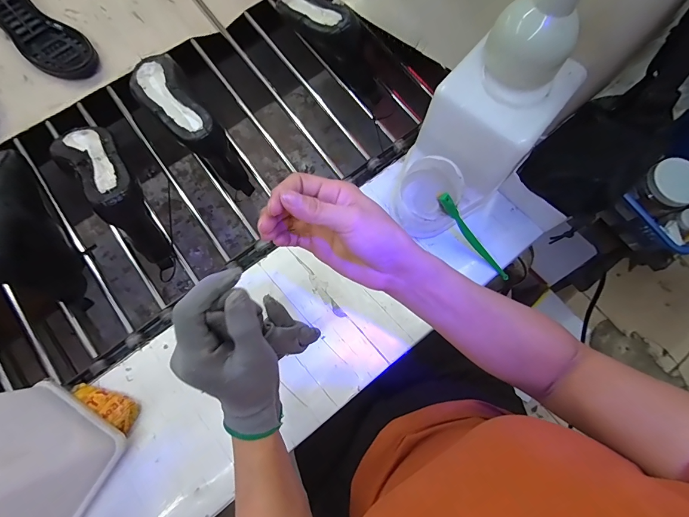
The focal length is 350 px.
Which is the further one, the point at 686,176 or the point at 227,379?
the point at 686,176

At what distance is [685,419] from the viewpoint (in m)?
0.232

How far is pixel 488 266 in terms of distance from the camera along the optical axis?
1.678ft

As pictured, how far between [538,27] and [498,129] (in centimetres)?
10.3

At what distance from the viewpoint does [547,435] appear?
10.18 inches

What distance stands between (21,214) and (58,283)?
0.105m

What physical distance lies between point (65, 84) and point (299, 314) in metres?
0.599

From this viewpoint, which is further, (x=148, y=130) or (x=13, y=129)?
(x=148, y=130)

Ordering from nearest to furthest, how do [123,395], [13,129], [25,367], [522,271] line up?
[123,395]
[25,367]
[13,129]
[522,271]

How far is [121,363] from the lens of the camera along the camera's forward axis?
1.554 feet

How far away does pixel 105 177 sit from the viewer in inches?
18.79

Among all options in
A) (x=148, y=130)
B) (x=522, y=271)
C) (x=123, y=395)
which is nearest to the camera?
(x=123, y=395)

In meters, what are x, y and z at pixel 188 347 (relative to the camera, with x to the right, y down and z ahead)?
(-0.104, 0.060, 0.235)

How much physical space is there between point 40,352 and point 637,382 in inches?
28.45

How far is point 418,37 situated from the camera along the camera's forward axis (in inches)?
21.29

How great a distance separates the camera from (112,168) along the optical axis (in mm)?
492

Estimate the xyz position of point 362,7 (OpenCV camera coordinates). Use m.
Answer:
(0.029, -0.408, 0.568)

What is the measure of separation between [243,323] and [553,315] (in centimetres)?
112.1

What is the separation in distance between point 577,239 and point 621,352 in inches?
22.94

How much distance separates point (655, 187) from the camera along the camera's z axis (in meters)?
0.649

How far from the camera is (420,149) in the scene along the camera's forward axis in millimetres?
505

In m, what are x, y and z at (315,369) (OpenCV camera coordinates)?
(-0.039, 0.152, 0.475)

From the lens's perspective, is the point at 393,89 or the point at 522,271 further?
the point at 522,271
